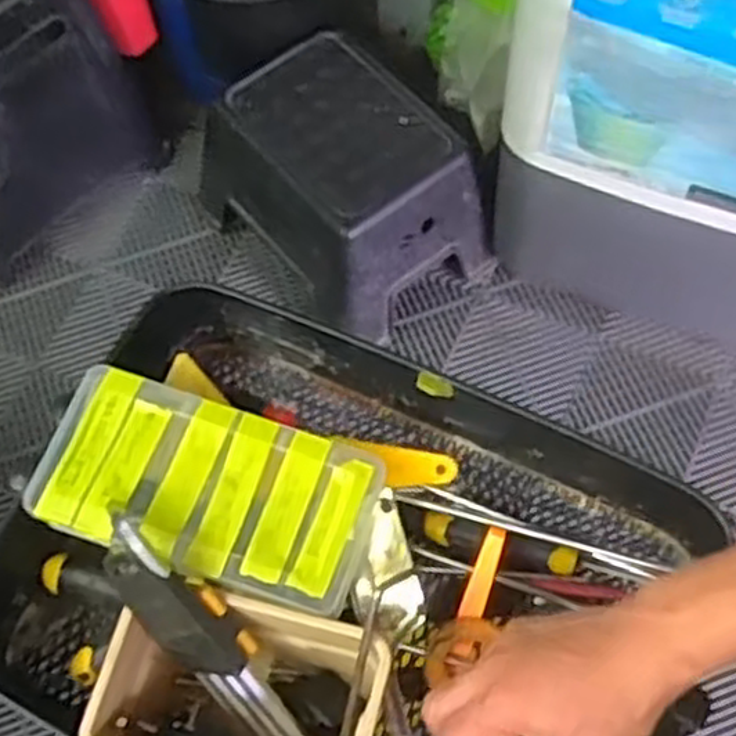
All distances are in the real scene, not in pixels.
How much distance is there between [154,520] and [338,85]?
38.95 inches

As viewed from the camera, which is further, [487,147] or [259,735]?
[487,147]

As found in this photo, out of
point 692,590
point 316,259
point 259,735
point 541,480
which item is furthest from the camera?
point 316,259

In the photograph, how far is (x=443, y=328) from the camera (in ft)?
4.981

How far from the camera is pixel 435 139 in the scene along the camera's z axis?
1.383m

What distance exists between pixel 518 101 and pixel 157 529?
2.752 feet

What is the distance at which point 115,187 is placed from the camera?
1.617 meters

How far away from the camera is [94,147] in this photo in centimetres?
156.9

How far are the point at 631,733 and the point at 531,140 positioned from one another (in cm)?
92.4

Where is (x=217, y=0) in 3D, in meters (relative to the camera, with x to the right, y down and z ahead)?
(-0.207, -0.504, 1.425)

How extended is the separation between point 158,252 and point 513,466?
1051mm

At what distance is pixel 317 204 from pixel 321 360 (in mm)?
686

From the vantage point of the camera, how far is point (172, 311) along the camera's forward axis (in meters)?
0.678

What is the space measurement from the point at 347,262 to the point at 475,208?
222mm

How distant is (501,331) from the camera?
59.83 inches

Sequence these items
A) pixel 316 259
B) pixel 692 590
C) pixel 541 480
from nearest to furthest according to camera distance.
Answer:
pixel 692 590 → pixel 541 480 → pixel 316 259

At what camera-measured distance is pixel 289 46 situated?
147.9cm

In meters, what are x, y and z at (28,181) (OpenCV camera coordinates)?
(-0.509, -0.275, 1.514)

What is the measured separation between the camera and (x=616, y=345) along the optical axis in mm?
1485

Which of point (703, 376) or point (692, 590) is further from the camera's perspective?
point (703, 376)

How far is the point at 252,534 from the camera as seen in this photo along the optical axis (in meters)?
0.577

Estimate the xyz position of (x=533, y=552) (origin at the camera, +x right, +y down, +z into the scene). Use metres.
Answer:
(0.111, 0.124, 0.641)

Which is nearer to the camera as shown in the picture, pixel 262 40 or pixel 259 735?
pixel 259 735
